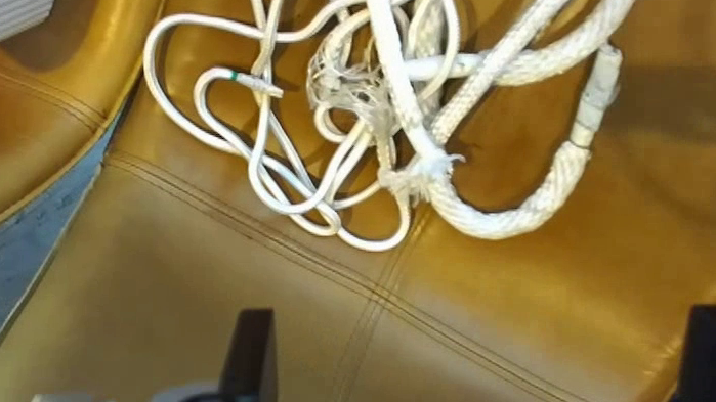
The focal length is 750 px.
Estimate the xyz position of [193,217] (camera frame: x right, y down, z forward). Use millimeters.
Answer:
(-108, 11, 494)

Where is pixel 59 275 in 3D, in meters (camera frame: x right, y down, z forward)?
(-0.171, 0.043, 0.429)

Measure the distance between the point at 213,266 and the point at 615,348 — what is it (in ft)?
0.897

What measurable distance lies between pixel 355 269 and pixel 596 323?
167 mm

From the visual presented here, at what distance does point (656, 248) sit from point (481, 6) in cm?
19.0

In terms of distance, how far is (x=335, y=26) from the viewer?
0.468m

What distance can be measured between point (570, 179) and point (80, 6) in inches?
12.94

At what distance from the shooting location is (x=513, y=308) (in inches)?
20.02

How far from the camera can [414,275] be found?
512 millimetres

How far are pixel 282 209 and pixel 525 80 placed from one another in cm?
17.5

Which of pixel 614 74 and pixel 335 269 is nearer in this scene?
pixel 614 74

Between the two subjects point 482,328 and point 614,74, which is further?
point 482,328

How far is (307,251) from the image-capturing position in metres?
0.509

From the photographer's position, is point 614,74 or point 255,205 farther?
point 255,205

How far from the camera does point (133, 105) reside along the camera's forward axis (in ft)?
1.659

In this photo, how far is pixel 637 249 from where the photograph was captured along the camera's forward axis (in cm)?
48.9

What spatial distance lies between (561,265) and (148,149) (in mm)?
287

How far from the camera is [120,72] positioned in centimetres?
49.4

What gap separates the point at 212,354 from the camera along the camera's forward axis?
43.7cm

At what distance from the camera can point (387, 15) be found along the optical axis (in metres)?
0.441

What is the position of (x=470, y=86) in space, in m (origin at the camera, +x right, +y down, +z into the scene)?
(0.066, -0.067, 0.449)
